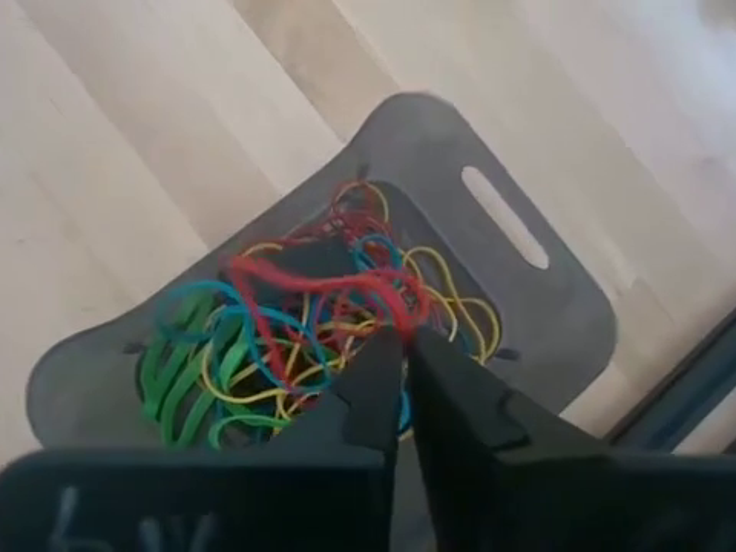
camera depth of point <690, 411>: 10.8 inches.
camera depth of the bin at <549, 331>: 11.1 inches.
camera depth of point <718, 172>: 12.3 inches.
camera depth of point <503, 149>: 11.5 inches.
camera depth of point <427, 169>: 11.2 inches.
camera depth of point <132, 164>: 10.2 inches.
